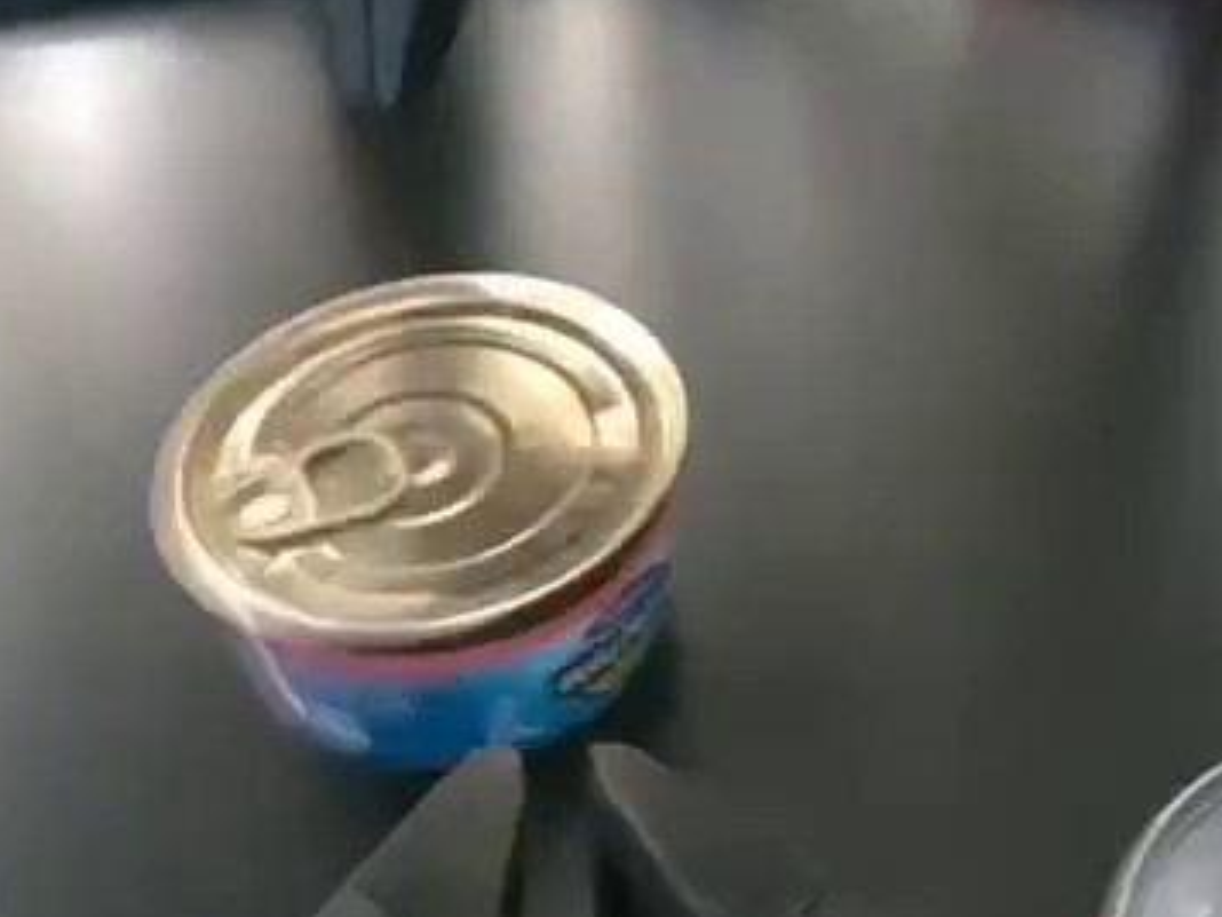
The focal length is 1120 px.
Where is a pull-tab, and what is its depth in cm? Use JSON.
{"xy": [286, 516], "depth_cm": 16.8}
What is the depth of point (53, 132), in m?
0.389
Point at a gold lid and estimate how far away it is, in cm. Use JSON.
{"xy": [423, 455], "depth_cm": 17.2}
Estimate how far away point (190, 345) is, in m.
0.290
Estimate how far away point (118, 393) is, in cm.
28.1
